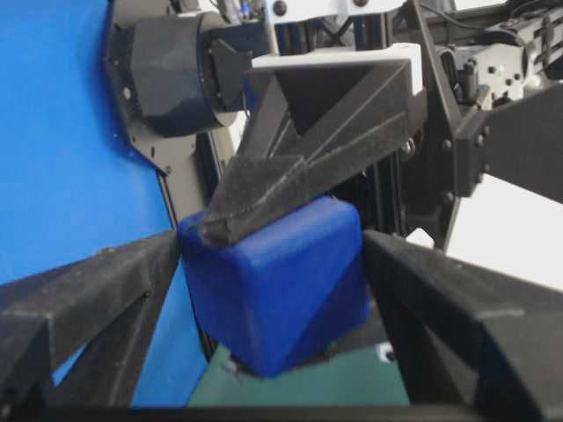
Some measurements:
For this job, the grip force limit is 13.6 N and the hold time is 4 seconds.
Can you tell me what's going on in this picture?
A close-up shows a blue block among dark gripper fingers, with robot arm parts behind it and blue, white and green surfaces around.
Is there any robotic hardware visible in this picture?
Yes, dark mechanical arm and gripper parts are visible.
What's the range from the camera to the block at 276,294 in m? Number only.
0.146
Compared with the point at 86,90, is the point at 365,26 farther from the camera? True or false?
false
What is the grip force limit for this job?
13.6 N
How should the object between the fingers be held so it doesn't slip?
Grip firmly on opposite flat sides.
